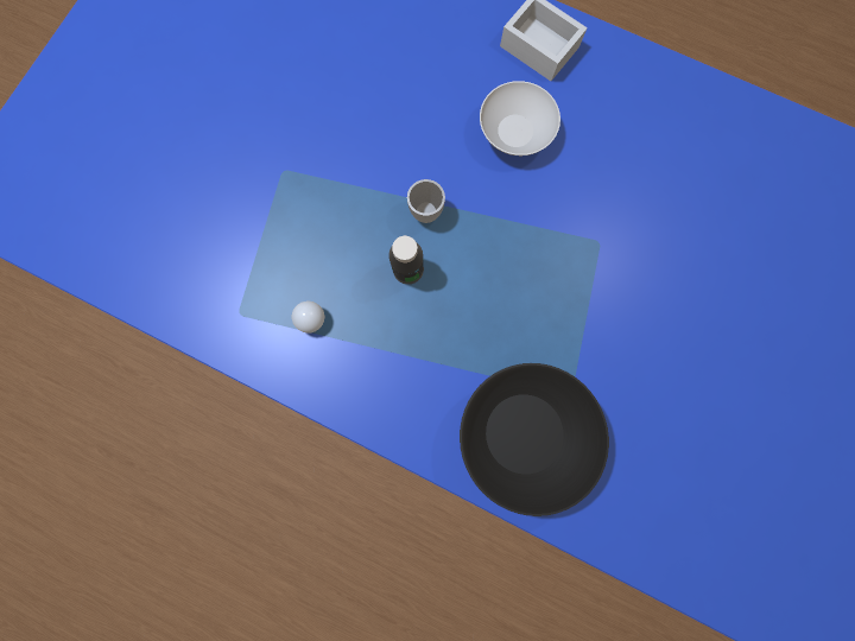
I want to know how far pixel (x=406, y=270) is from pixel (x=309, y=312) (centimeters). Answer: 14.0 cm.
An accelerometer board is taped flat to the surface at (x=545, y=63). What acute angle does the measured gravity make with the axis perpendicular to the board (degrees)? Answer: 89 deg.
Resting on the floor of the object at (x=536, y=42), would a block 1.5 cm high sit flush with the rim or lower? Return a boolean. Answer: True
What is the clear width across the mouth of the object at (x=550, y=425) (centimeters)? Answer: 17.5 cm.
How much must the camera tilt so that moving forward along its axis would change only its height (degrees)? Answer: 9 deg.
